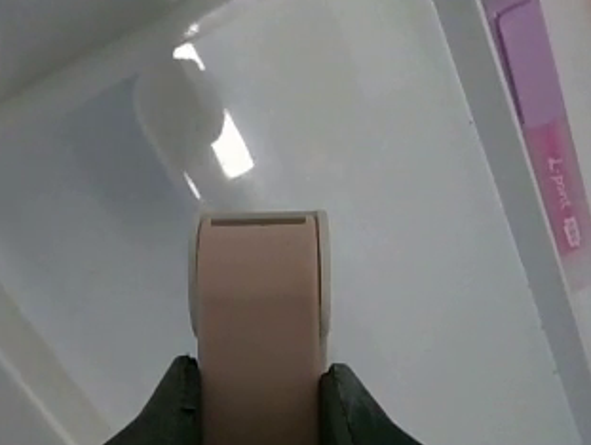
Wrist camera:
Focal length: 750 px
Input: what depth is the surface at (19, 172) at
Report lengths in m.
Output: Looks like 0.237m.
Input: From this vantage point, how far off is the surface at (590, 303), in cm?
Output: Estimated at 30.8cm.
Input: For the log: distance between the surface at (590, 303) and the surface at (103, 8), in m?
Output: Just about 0.219m.
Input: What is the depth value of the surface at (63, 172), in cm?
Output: Approximately 24.0cm.
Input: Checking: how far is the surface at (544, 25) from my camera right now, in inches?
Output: I'd say 9.7in.
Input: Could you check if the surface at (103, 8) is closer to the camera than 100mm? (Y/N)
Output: N.
